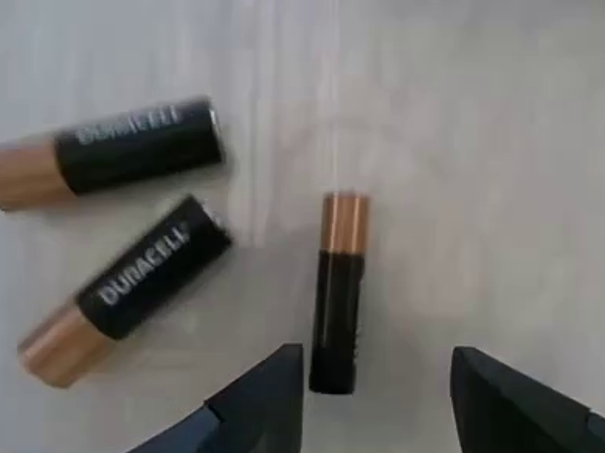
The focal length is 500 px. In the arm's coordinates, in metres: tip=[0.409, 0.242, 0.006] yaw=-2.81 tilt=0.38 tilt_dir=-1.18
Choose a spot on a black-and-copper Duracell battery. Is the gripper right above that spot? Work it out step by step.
Black-and-copper Duracell battery: at (348, 207)
Spot straight below the gripper: (364, 370)
Gap right in the image ≈ -0.003 m
Gap up in the image ≈ 0.036 m
Image right, in the arm's axes = (cos(yaw), sin(yaw)) = (cos(-2.81), sin(-2.81)) = (-0.946, -0.326)
Image up, in the arm's axes = (-sin(yaw), cos(yaw)) = (0.326, -0.946)
Move = gap right × image right + gap up × image up = -0.003 × (-0.946, -0.326) + 0.036 × (0.326, -0.946) = (0.015, -0.033) m
Target = tip + move = (0.409, 0.242) + (0.015, -0.033) = (0.424, 0.209) m
Length of the move = √(0.015² + (-0.033)²) = 0.036 m
Lined up (within 0.02 m)? 0.036 ≥ 0.02, so no
